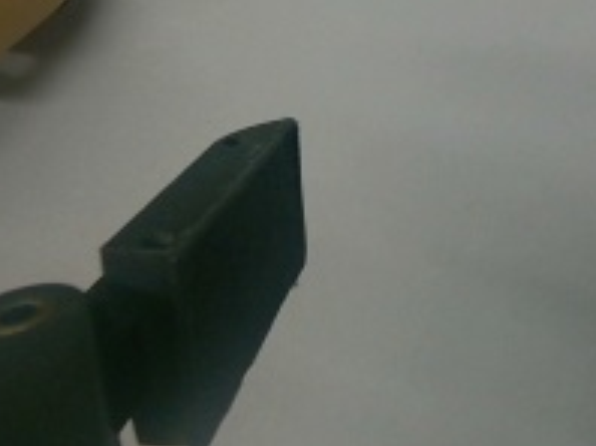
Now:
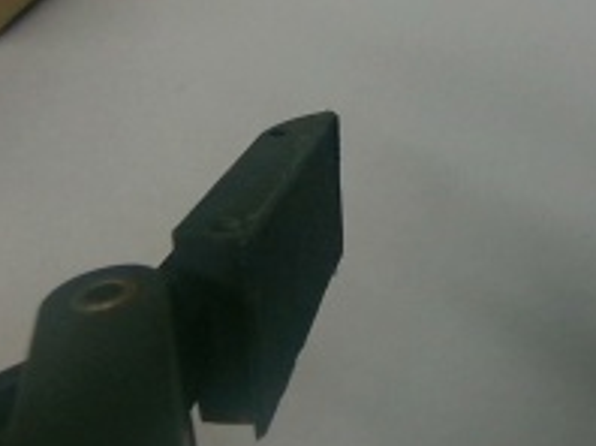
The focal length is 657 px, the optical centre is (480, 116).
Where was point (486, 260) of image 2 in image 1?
[444, 270]
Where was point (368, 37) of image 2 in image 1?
[312, 85]
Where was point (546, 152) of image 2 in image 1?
[485, 156]
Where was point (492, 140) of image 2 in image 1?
[435, 156]
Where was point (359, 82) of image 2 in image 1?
[310, 129]
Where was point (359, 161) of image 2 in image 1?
[320, 202]
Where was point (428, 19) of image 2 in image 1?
[363, 56]
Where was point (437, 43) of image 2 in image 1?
[374, 76]
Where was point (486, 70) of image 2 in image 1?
[421, 92]
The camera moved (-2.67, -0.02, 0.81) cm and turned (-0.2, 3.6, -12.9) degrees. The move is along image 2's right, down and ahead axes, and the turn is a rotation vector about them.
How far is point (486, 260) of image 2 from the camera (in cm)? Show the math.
Match in image 1: (444, 270)
Lens distortion: small
Corrected for the turn = (444, 270) rotated by (0.2, -3.6, 12.9) degrees = (369, 252)
Shift in x = 369 - 486 = -117 px
Pixels from centre = 369 - 480 = -111 px
Depth = (focal length * move right - pixels from centre * move ahead) / shift = (657 * (-2.67) - (-111) * 0.81) / (-117) = (-1754.19 - (-89.91)) / (-117) = -1664.28 / (-117) = 14.2 cm
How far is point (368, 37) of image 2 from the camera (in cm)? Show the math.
Match in image 1: (312, 85)
Lens distortion: small
Corrected for the turn = (312, 85) rotated by (0.2, -3.6, 12.9) degrees = (279, 40)
Shift in x = 279 - 368 = -89 px
Pixels from centre = 279 - 480 = -201 px
Depth = (focal length * move right - pixels from centre * move ahead) / shift = (657 * (-2.67) - (-201) * 0.81) / (-89) = (-1754.19 - (-162.81)) / (-89) = -1591.38 / (-89) = 17.9 cm
